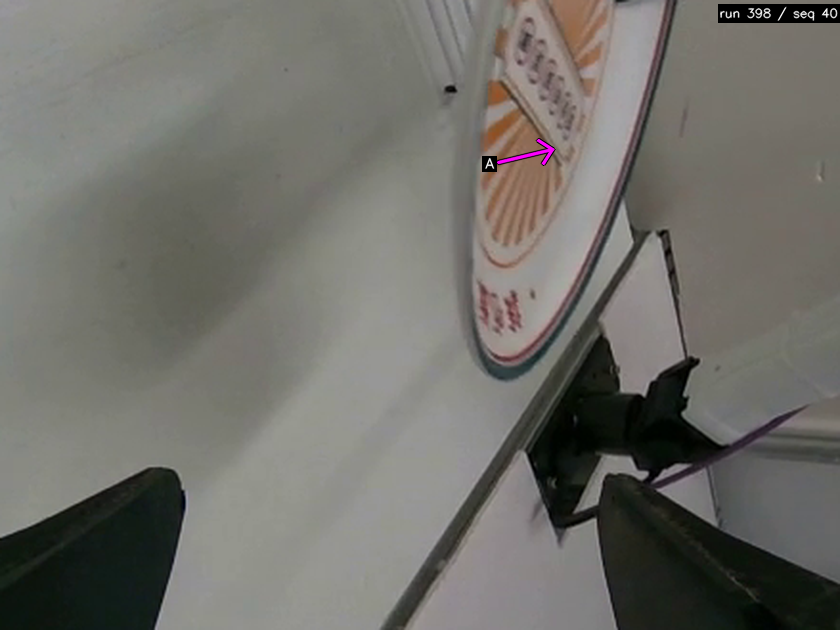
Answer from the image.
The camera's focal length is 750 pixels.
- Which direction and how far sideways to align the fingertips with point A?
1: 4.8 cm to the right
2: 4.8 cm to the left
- 1
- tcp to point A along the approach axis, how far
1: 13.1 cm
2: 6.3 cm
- 1
